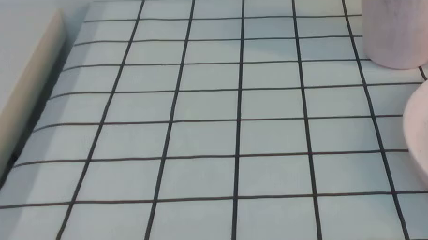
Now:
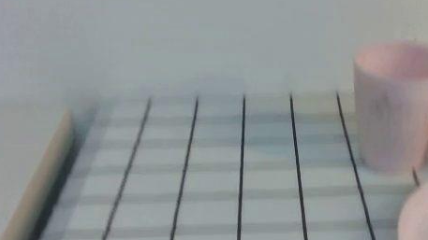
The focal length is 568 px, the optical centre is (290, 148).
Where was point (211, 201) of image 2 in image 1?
[209, 95]
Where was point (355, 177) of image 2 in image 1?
[359, 73]
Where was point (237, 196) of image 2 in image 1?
[236, 90]
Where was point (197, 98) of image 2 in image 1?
[193, 0]
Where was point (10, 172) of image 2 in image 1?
[1, 66]
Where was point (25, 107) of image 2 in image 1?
[15, 7]
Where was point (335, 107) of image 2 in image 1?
[340, 8]
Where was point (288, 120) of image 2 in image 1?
[290, 19]
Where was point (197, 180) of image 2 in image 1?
[195, 76]
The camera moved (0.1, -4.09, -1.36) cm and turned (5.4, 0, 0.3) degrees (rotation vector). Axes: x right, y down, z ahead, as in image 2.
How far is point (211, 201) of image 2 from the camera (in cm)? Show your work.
Same point in image 1: (209, 95)
Lens distortion: small
Without the rotation = (209, 95) rotated by (-5.4, 0, -0.3) degrees = (209, 149)
Disparity in y = 149 − 201 = -52 px
Pixels from centre = 149 − 148 = 1 px
Depth = (focal length × move down − pixels from centre × move ahead) / disparity = (568 × (-4.09) − 1 × (-1.36)) / (-52) = (-2323.12 − (-1.36)) / (-52) = -2321.76 / (-52) = 44.6 cm
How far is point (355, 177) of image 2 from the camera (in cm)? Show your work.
Same point in image 1: (359, 73)
Lens distortion: small
Without the rotation = (359, 73) rotated by (-5.4, 0, -0.3) degrees = (358, 127)
Disparity in y = 127 − 177 = -50 px
Pixels from centre = 127 − 148 = -21 px
Depth = (focal length × move down − pixels from centre × move ahead) / disparity = (568 × (-4.09) − (-21) × (-1.36)) / (-50) = (-2323.12 − 28.56) / (-50) = -2351.68 / (-50) = 47.0 cm
